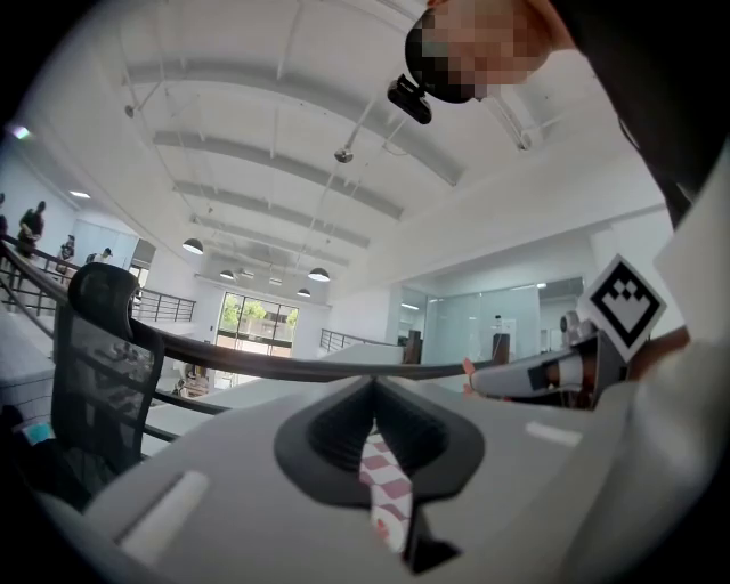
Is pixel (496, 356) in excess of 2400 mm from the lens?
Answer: Nope
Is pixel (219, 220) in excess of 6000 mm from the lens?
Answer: Nope
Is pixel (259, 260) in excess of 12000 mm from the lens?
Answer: Nope
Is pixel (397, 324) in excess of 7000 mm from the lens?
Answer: Nope
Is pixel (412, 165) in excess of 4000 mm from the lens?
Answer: Nope
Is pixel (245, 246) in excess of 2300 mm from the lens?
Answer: Yep
